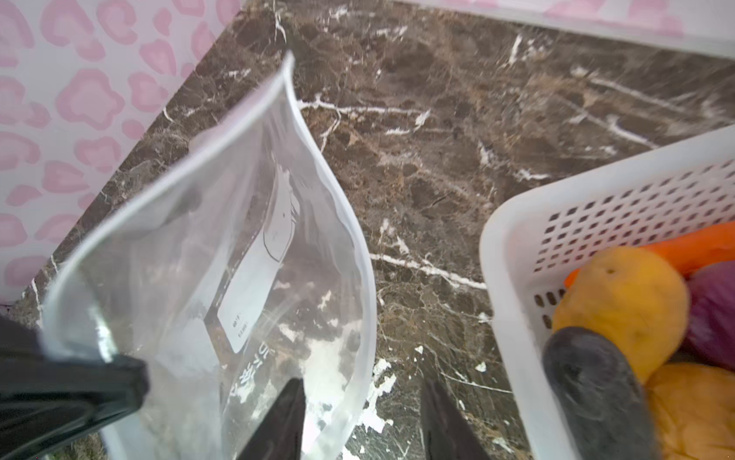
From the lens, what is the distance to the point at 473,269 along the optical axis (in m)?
0.279

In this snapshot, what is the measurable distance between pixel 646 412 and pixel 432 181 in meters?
0.225

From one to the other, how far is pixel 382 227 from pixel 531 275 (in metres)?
0.144

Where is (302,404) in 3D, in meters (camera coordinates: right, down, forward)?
(-0.021, 0.052, 0.093)

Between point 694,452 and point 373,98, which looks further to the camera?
point 373,98

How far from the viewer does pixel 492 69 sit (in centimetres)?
34.2

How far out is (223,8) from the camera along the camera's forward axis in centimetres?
56.2

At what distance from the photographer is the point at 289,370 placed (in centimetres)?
26.5

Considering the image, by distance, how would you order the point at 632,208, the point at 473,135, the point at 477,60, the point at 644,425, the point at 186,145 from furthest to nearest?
the point at 186,145, the point at 477,60, the point at 473,135, the point at 632,208, the point at 644,425

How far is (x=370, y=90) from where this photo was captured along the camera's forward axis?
38.1 centimetres

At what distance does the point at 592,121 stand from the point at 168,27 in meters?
0.658

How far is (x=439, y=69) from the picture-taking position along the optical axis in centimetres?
36.2

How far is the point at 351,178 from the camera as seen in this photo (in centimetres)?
34.6

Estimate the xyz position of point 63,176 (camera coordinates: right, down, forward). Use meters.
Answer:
(-0.509, -0.085, 0.474)

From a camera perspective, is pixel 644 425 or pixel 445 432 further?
pixel 644 425

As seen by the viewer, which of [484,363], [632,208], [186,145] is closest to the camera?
[632,208]

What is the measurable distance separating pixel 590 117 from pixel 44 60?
0.705 metres

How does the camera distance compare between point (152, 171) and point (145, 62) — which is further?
point (145, 62)

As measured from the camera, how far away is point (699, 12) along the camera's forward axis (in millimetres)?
292

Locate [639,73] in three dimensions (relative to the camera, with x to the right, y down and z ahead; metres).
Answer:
(0.269, -0.146, 0.296)

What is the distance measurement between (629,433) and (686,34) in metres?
0.374

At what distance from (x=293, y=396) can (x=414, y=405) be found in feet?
0.676

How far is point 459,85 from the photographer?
0.347 metres
